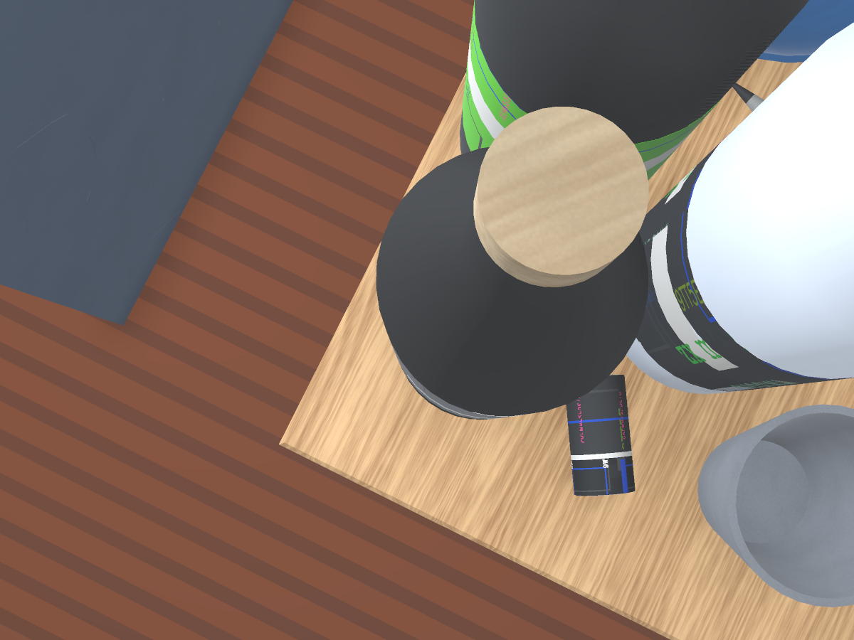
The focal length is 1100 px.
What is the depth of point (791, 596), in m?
0.395
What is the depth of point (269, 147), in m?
1.188
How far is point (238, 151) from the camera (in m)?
1.188
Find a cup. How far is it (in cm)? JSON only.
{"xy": [789, 502], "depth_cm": 48.2}
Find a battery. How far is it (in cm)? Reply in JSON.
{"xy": [601, 440], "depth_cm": 46.2}
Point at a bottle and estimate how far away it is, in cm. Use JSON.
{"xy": [519, 267], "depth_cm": 19.7}
